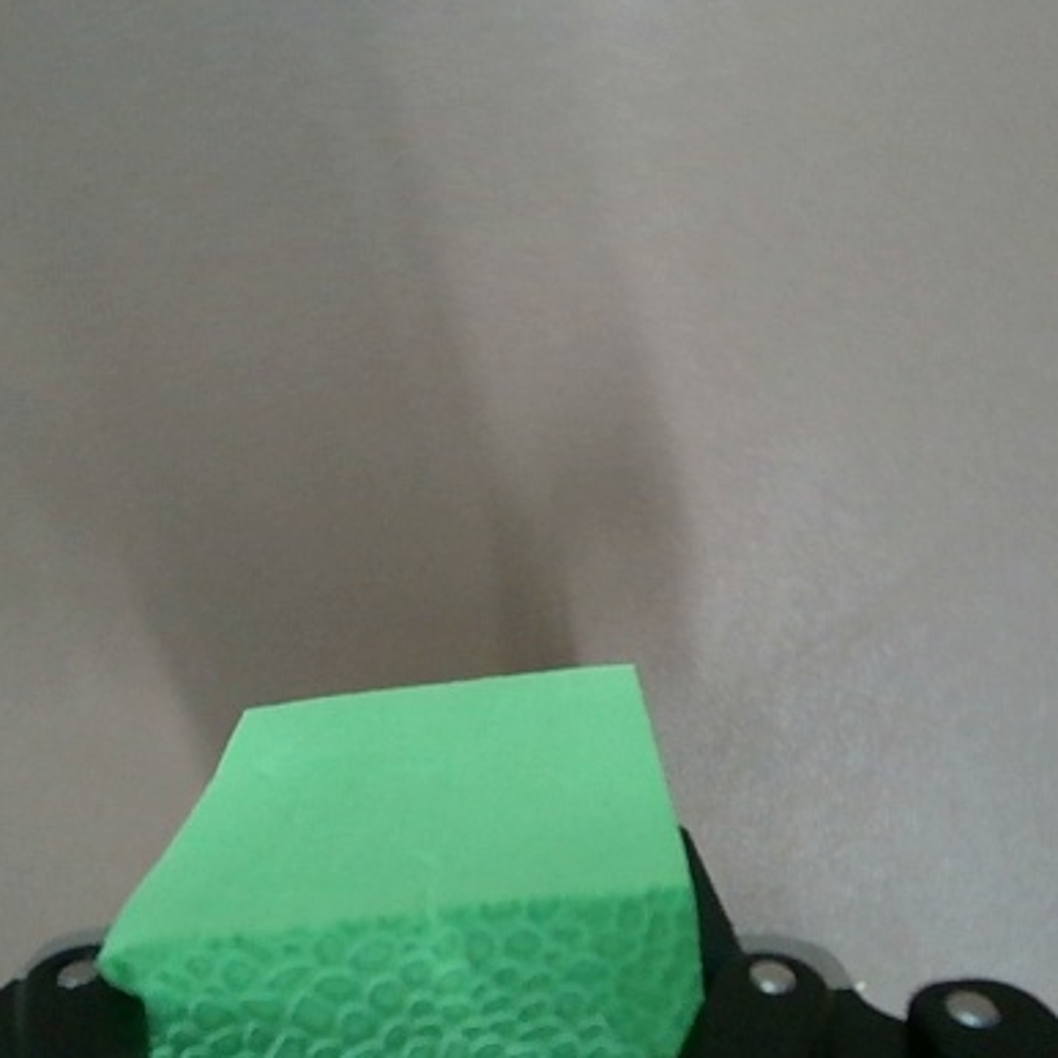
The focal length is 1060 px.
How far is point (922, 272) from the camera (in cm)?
17.9
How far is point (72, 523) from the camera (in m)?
0.192
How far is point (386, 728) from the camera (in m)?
0.144
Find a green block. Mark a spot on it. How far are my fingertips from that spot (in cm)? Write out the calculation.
Where the fingertips would meet: at (453, 912), depth ≈ 16.4 cm
Green block: at (411, 936), depth ≈ 10.2 cm
Forward = object depth - fingertip depth = 10.2 - 16.4 = -6.2 cm
Right of the fingertips ≈ 0.0 cm
Down from the fingertips ≈ -2.1 cm
Total distance = √(forward² + right² + down²) = √((-6.2)² + 0.0² + (-2.1)²) = 6.5 cm
